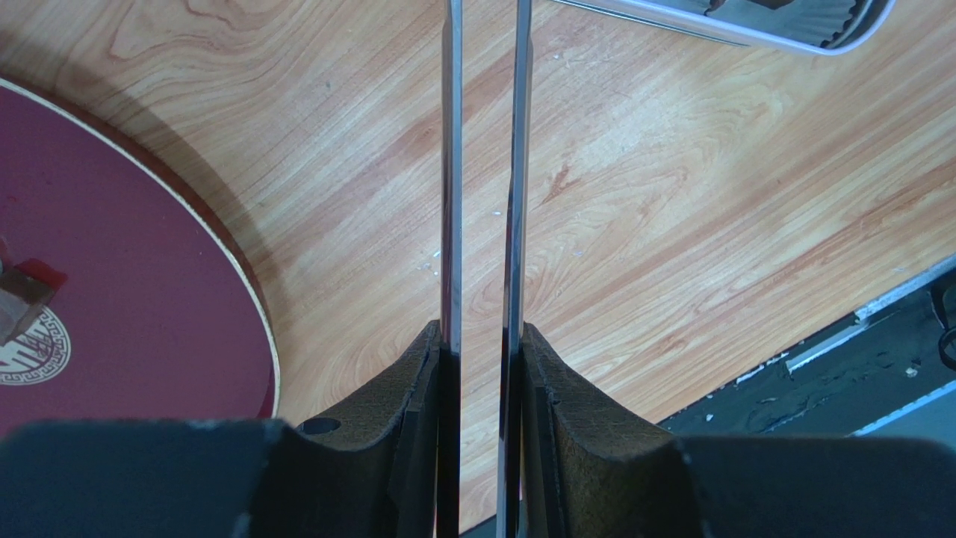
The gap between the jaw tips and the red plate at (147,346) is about 9 in.
